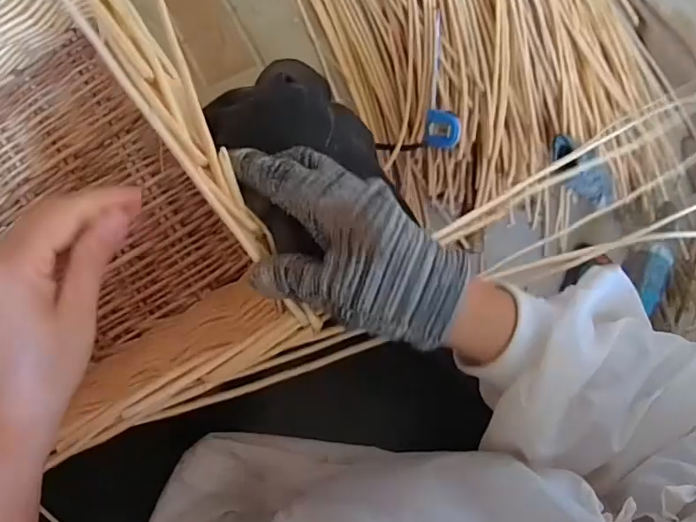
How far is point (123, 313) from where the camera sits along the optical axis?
445 mm

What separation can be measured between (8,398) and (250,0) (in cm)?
79.3

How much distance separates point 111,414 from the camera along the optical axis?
0.29 m

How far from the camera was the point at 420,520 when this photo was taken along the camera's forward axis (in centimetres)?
26.2

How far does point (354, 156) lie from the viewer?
33.7 cm

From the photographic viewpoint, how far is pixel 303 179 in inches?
10.42

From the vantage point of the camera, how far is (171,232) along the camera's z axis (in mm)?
444

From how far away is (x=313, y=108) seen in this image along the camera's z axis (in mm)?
336

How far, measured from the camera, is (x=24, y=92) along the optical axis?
0.39m

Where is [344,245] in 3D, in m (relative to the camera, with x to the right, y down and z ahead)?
(-0.002, -0.007, 0.257)

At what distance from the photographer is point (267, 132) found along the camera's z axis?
1.108ft

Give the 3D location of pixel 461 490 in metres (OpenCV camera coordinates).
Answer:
(0.064, 0.122, 0.270)

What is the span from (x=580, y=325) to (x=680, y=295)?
0.87 meters

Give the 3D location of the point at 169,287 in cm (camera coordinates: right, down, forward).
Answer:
(-15.3, 2.3, 45.0)
